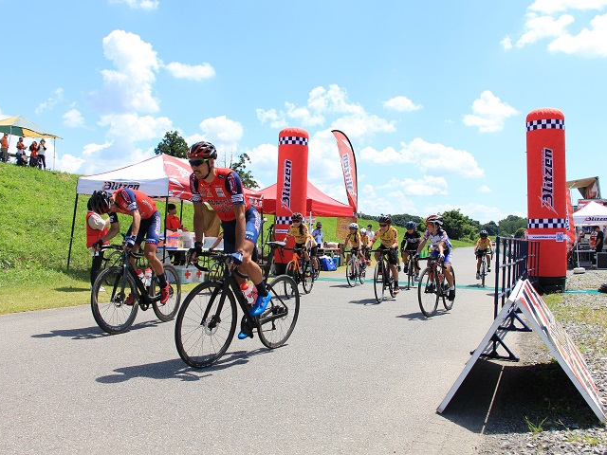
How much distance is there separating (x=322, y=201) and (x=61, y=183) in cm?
1503

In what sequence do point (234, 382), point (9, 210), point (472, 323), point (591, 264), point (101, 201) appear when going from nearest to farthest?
point (234, 382) → point (101, 201) → point (472, 323) → point (9, 210) → point (591, 264)

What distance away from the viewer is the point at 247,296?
19.0ft

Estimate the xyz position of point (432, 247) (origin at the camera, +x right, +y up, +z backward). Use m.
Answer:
(2.65, -0.42, -10.57)

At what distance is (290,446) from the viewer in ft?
11.3

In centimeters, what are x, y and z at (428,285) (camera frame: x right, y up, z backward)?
(238, -111, -980)

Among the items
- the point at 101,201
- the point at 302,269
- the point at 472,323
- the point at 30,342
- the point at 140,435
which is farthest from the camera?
the point at 302,269

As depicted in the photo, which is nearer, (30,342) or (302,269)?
(30,342)

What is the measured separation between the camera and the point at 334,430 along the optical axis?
3.76 metres

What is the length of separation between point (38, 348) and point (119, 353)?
1.00 metres

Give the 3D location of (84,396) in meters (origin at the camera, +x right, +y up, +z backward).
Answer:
(-1.85, -1.43, -4.31)

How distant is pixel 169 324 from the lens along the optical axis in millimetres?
7848

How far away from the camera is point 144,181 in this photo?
14.0 m

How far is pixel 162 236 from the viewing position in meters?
14.8

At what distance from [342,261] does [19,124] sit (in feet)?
67.3

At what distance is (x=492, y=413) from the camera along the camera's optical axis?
429 centimetres

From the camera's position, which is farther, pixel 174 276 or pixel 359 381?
pixel 174 276

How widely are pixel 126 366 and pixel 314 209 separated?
16712 mm

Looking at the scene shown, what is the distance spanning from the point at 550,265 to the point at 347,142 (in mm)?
13609

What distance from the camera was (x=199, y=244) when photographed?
570cm

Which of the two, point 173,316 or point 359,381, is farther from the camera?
point 173,316

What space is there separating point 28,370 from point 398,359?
157 inches

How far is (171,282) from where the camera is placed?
8.16 metres
